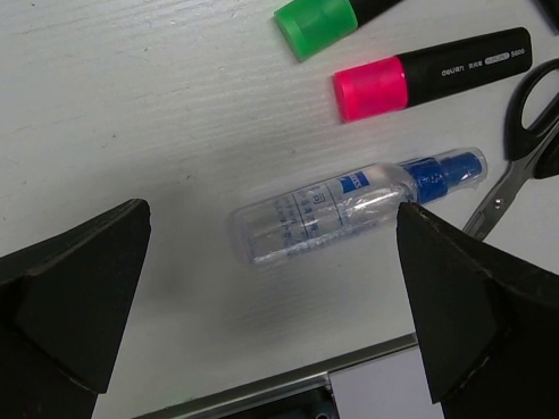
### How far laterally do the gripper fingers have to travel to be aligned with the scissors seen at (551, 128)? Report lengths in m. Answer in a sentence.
It comes to 0.153 metres to the right.

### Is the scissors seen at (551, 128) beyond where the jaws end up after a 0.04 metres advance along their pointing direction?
Yes

